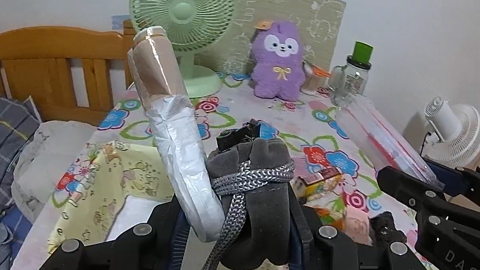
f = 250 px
### Reading this image like a line of English text, which would you reach first, the green lid or the purple plush toy?
the purple plush toy

### Which of the purple plush toy or the long plastic-wrapped roll could a straight wire from the camera reach only using the longer length?
the purple plush toy

### From the camera's perspective, is 'to the right of the purple plush toy' a wrong description of where the long plastic-wrapped roll is?
yes

### To keep a tool well away from the long plastic-wrapped roll, on which side of the green lid should it wait, right or left in the image?
right

### For an observer way out past the purple plush toy and the long plastic-wrapped roll, facing the camera, which would be the foreground object, the purple plush toy or the long plastic-wrapped roll?
the purple plush toy

### Which would you need a bigger bag to carry, the purple plush toy or the long plastic-wrapped roll?
the purple plush toy

